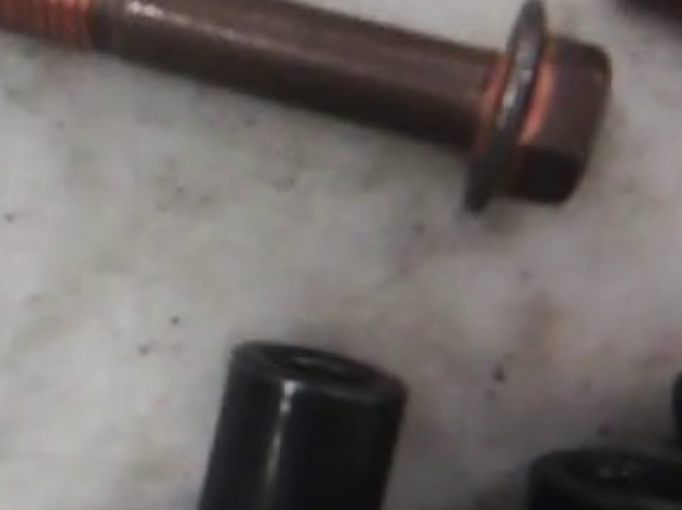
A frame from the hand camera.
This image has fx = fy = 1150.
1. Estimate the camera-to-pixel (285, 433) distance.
10.3 centimeters
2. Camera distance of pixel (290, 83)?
10.7 centimeters
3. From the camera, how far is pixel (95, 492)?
12.0 centimeters
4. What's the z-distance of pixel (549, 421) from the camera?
11.9 centimeters
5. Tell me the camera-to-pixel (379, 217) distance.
11.7 centimeters
